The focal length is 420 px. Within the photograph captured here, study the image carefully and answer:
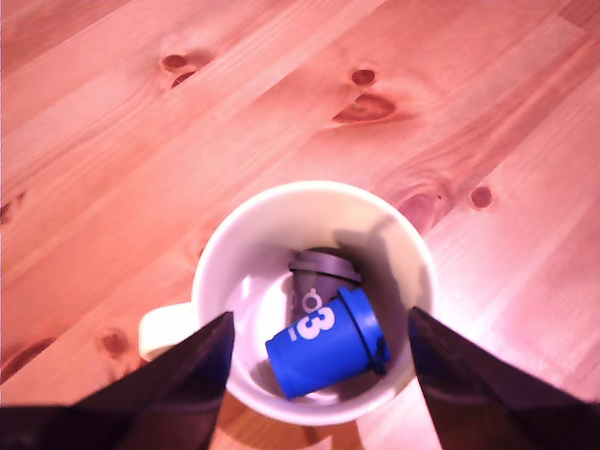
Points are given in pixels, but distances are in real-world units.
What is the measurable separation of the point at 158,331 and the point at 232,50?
0.219 meters

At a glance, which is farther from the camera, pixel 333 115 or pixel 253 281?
pixel 333 115

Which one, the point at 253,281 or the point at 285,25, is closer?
the point at 253,281

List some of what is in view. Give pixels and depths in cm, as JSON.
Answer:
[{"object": "coffee cup", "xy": [234, 233], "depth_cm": 15.7}]

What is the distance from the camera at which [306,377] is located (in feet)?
0.493

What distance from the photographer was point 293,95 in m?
0.279

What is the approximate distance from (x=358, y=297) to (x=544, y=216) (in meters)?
0.139

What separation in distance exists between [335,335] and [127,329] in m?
0.125

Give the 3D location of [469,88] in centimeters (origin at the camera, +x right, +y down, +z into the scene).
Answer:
(10.6, -9.0, 27.2)

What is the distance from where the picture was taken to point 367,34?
11.71 inches

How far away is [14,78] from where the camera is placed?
30.2 cm

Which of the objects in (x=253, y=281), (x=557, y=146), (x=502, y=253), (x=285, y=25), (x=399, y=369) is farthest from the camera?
(x=285, y=25)

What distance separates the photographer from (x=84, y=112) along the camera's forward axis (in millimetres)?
284

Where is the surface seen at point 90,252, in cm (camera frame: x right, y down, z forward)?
(-12.0, 1.4, 24.1)

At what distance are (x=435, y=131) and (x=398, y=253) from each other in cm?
13.2

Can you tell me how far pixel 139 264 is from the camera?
0.236 metres

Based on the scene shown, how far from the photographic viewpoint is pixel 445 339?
0.103 m

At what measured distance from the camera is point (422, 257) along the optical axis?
0.144 meters
